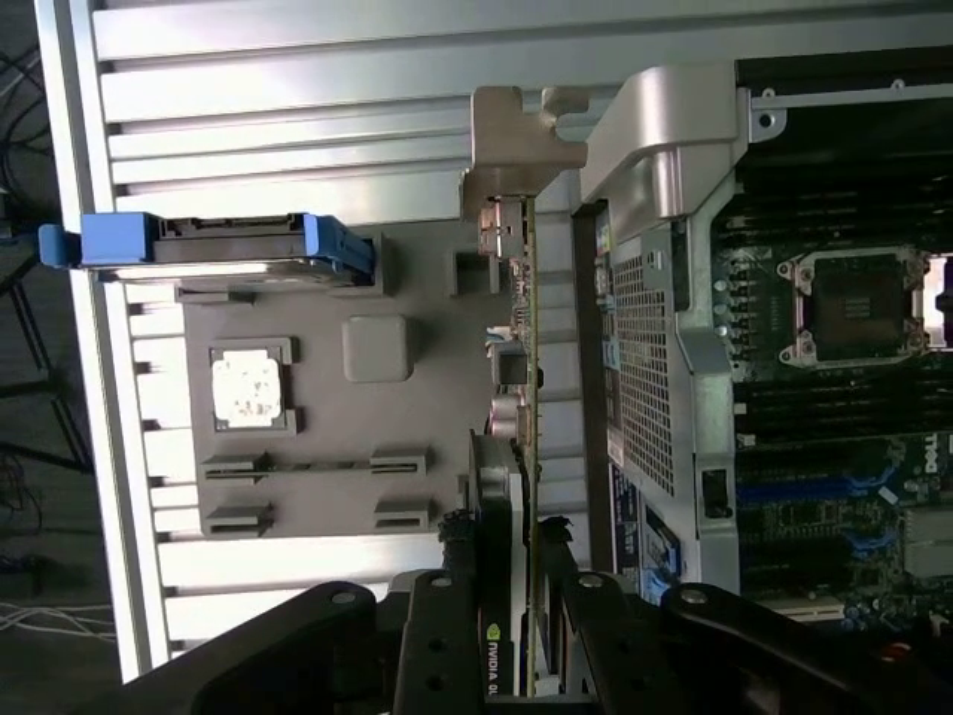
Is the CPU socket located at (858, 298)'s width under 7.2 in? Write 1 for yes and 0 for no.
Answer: 1
